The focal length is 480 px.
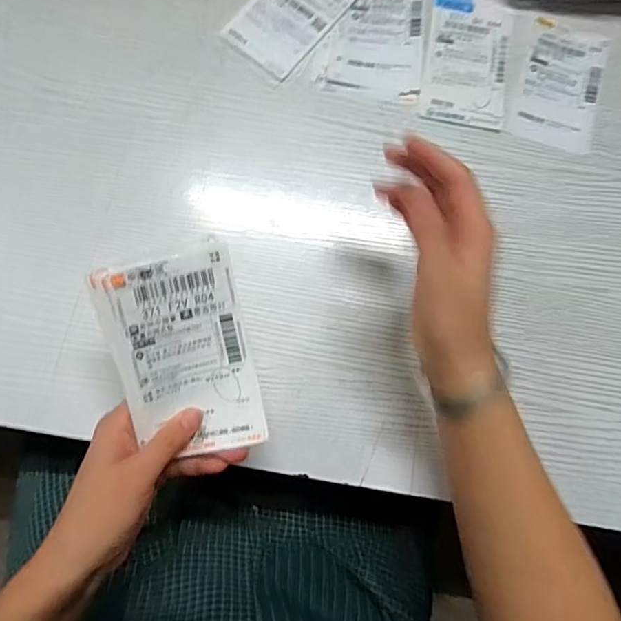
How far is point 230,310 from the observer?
1.036 ft

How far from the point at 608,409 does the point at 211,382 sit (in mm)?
327

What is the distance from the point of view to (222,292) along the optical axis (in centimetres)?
31.2

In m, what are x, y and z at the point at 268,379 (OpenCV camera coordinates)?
(-0.035, 0.054, 0.397)

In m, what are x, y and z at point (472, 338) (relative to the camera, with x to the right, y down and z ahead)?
(0.096, 0.016, 0.300)

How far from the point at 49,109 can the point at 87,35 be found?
3.13 inches

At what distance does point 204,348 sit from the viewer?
317 mm

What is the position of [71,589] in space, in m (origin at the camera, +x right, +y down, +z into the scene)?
(-0.138, 0.159, 0.283)

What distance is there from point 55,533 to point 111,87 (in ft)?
1.202

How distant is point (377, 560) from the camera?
1.584 ft

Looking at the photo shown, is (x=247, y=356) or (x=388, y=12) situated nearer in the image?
(x=247, y=356)

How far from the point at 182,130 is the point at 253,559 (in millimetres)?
396

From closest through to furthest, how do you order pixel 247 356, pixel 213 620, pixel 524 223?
1. pixel 247 356
2. pixel 213 620
3. pixel 524 223

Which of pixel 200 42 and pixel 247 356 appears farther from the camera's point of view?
pixel 200 42

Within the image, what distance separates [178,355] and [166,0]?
1.127ft

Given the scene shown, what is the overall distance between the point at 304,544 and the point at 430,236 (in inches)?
13.41

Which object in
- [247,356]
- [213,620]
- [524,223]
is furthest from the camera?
[524,223]

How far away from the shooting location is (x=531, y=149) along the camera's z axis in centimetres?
44.9

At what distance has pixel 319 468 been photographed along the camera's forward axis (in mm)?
397

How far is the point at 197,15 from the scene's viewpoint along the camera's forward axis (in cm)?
42.8

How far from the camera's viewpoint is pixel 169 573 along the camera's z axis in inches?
16.96

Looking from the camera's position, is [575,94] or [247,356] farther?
[575,94]

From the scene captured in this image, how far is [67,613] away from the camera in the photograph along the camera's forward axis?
297 millimetres
